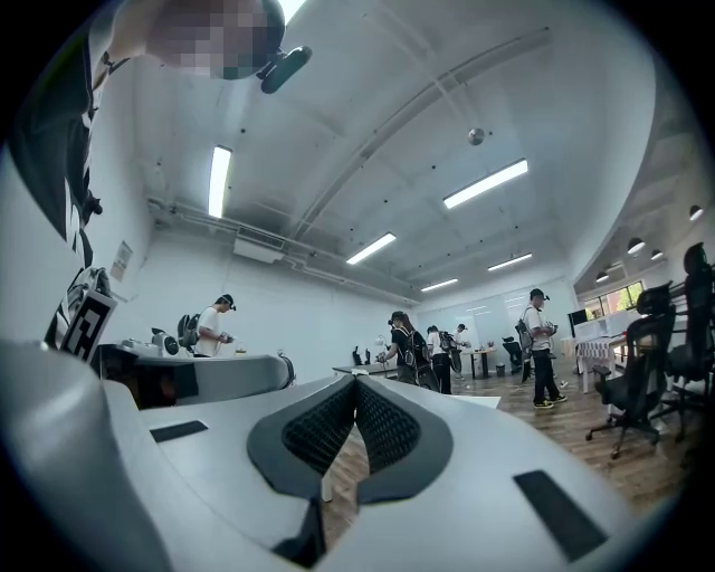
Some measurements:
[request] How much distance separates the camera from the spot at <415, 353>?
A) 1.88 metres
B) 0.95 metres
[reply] A
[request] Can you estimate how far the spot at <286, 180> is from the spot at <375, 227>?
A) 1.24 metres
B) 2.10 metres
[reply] B
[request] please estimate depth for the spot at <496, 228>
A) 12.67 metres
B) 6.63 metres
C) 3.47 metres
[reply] C
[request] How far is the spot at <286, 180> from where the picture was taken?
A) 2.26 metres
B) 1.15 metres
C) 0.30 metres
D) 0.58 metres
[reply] A
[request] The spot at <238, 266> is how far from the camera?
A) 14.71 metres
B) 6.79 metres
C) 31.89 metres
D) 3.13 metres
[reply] D
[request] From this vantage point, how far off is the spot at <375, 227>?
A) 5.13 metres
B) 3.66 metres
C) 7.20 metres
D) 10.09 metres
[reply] B
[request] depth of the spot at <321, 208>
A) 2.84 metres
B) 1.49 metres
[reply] A
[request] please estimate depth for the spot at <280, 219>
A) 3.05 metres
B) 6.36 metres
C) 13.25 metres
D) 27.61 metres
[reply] A
